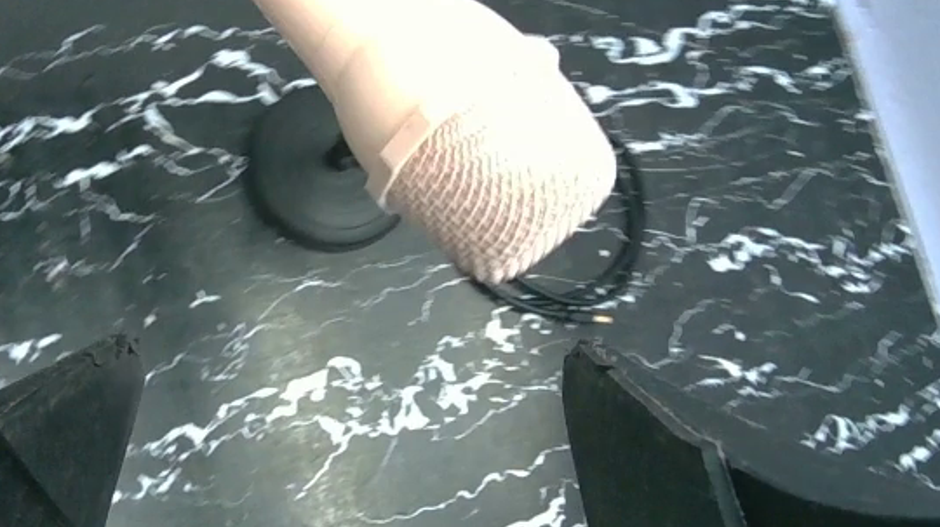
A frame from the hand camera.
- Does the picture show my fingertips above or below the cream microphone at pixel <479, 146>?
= below
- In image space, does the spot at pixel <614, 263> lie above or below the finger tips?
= above
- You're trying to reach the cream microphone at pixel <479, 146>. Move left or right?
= right
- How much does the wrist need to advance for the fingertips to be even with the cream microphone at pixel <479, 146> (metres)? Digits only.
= 0.048
